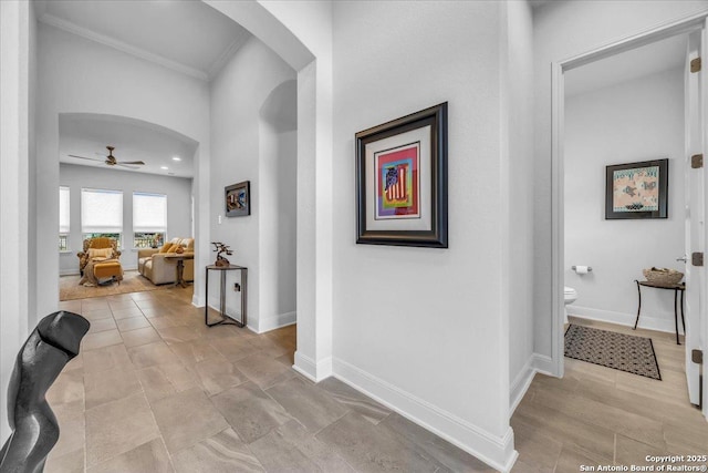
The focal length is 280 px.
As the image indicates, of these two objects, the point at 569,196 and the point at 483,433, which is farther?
the point at 569,196

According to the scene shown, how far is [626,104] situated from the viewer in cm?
338

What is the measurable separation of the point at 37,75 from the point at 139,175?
6809 millimetres

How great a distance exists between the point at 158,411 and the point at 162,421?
0.12 metres

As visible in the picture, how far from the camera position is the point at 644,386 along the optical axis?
2039 millimetres

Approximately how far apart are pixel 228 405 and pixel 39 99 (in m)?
3.71

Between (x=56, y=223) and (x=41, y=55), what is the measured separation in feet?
5.93

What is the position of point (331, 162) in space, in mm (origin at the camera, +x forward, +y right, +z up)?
(2229, -179, 584)

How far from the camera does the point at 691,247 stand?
1857mm

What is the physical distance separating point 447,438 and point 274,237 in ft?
8.23

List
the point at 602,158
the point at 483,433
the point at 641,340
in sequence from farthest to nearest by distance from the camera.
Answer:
the point at 602,158
the point at 641,340
the point at 483,433

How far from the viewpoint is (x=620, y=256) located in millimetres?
3439

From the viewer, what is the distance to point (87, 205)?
7.92m

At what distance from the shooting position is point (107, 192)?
8.20 metres

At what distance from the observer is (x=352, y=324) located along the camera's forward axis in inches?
82.1

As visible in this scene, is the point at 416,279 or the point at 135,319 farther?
the point at 135,319

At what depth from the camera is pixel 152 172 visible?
28.5 feet

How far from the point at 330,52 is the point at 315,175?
1004mm

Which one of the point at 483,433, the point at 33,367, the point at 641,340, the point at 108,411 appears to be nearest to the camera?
the point at 33,367

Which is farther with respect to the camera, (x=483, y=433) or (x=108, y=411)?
(x=108, y=411)

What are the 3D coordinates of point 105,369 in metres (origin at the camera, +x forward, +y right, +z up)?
(2.32, -2.04, -1.09)

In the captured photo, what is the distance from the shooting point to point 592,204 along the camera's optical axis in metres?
3.64

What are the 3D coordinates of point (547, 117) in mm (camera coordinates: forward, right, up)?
(2273, 1551, 951)
